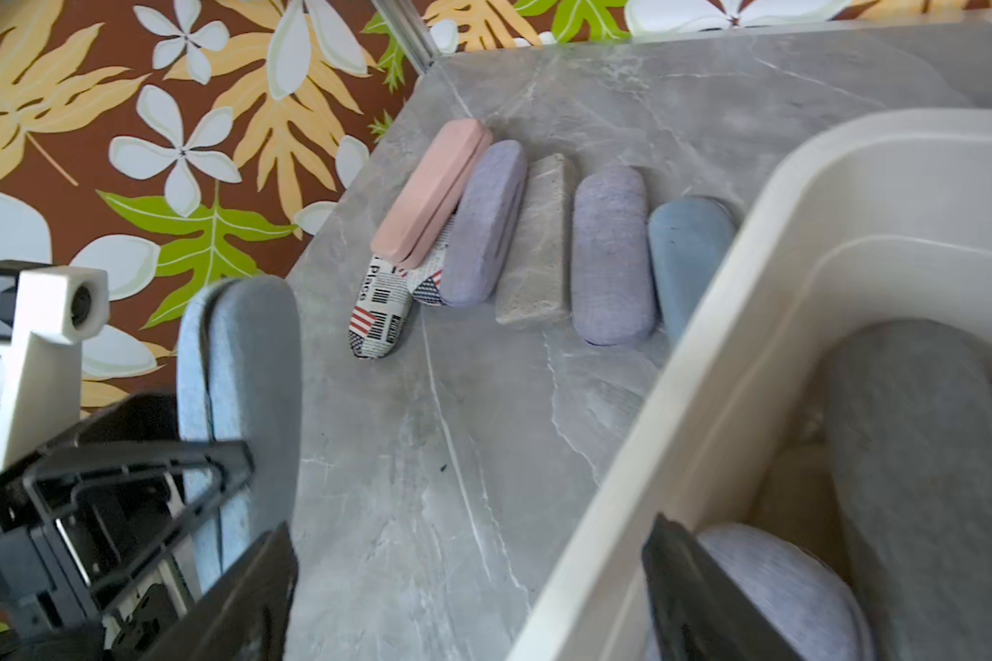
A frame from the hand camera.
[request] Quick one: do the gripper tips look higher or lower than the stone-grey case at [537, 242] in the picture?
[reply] Lower
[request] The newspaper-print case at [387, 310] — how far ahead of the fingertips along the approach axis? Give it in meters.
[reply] 0.37 meters
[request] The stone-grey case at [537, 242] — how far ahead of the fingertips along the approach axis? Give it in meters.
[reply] 0.33 meters
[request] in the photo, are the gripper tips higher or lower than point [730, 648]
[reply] Higher
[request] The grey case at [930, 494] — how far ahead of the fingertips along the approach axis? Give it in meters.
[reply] 0.06 meters
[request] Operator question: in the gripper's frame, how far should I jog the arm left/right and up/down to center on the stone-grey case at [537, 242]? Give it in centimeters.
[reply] Right by 7 centimeters, down by 7 centimeters
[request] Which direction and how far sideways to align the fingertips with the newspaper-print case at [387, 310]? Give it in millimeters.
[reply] Left by 73 millimeters
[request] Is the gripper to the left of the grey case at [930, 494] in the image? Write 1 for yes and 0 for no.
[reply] 1
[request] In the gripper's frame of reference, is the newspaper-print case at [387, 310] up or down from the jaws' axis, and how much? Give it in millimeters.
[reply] Down by 155 millimeters
